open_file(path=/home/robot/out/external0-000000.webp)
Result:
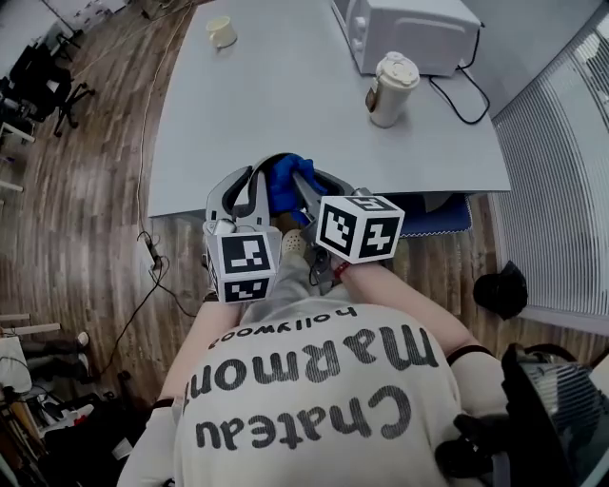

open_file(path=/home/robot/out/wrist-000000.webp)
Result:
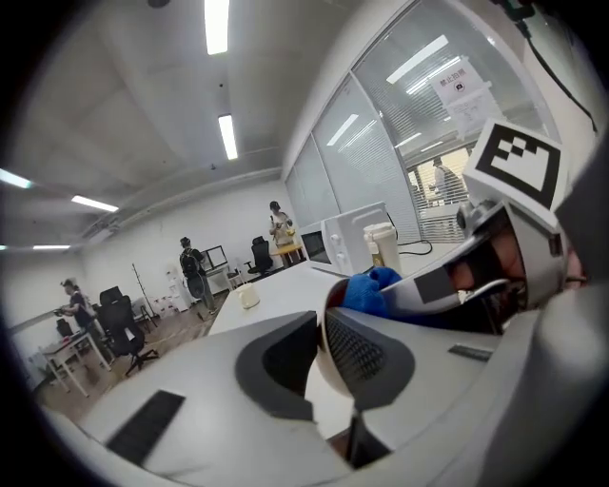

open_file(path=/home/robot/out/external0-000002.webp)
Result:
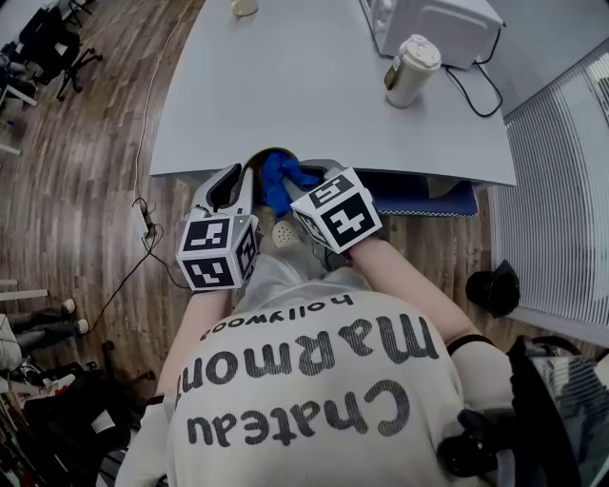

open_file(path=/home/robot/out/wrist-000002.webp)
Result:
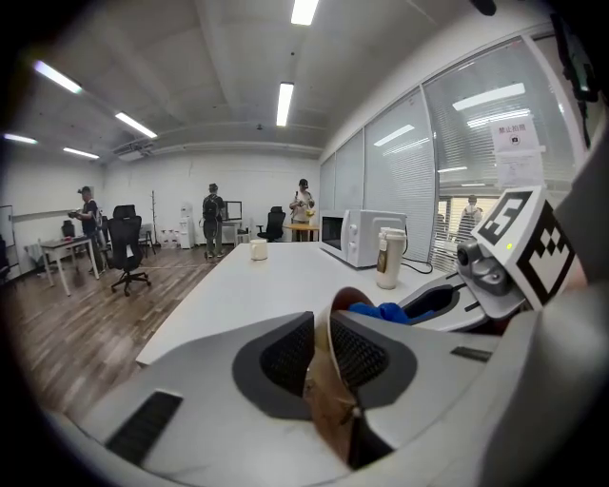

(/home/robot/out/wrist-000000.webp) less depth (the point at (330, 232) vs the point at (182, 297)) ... the point at (330, 232)
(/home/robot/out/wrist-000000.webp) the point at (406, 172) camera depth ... 1.02 m
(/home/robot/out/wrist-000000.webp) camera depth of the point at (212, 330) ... 0.44 m
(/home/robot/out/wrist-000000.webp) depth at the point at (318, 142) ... 1.91 m
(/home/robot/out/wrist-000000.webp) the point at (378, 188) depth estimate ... 1.34 m
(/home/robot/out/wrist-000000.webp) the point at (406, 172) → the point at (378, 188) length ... 0.35 m
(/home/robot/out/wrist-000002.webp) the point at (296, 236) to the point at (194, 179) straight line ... 3.09 m
